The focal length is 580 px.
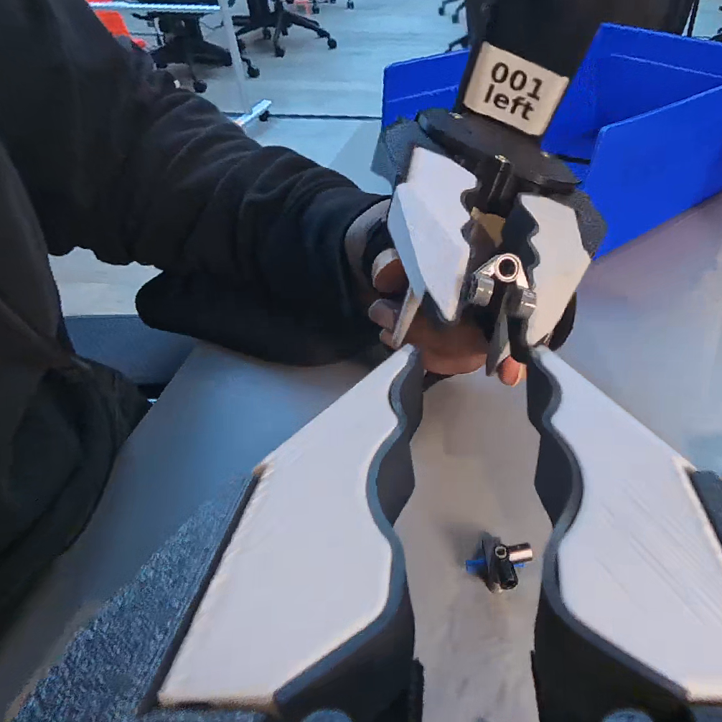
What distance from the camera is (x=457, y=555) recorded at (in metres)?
0.235

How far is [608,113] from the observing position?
602 millimetres

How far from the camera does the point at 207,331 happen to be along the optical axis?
1.242 feet

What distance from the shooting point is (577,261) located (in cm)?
18.7

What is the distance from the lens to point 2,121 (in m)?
0.351

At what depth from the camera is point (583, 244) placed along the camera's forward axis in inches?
7.86
